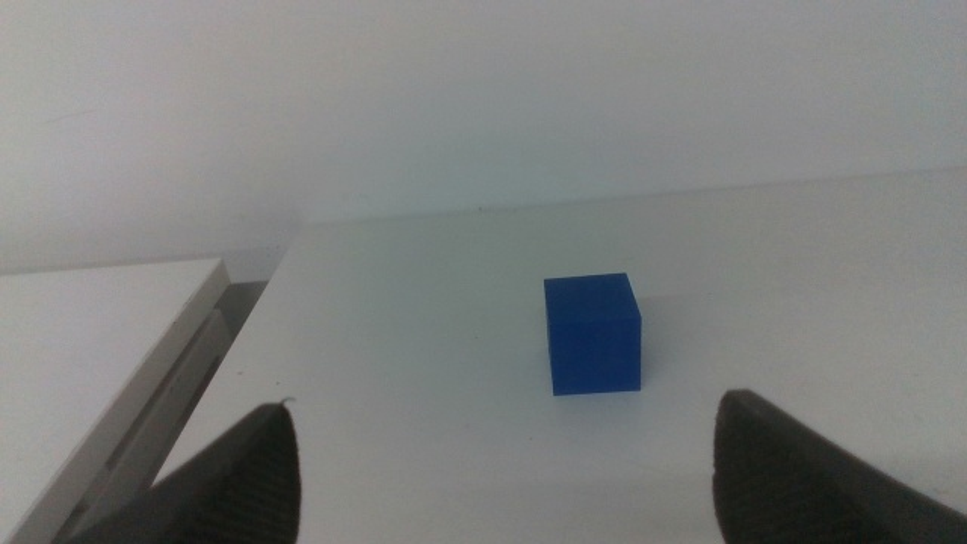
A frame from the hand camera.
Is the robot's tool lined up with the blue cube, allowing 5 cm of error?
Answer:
nope
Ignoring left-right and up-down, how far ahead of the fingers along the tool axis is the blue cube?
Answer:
Around 23.3 cm forward.
